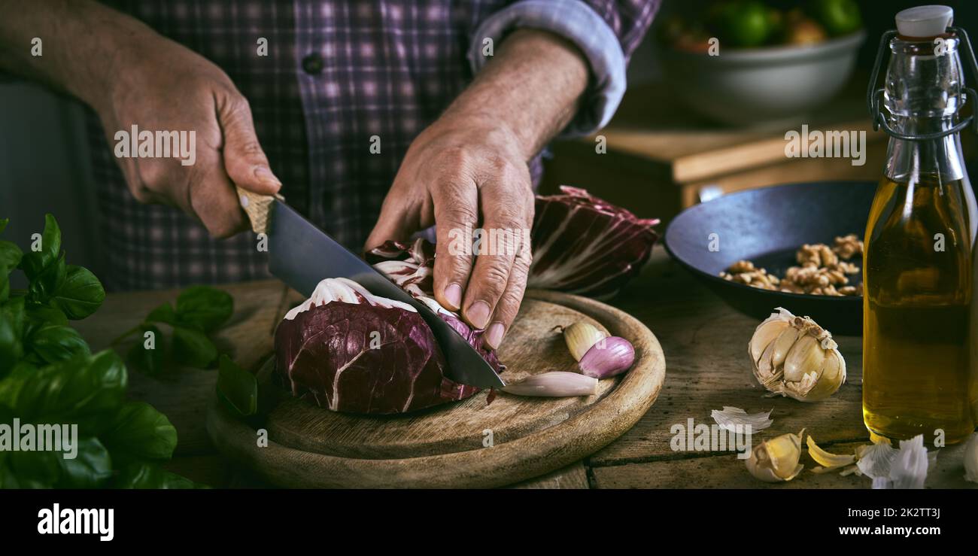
The chef's knife has a width of 5cm.
In real life, the garlic clove at (554, 384) is about 7cm long.
Between the chef's knife and the metal bowl at (772, 244), the one that comes first in depth is the chef's knife.
Taking its longest dimension, the round wooden cutting board measures about 31cm.
From where the picture was taken, the round wooden cutting board is about 97cm away.
Measured across, the garlic clove at (554, 384) comes to 2cm.
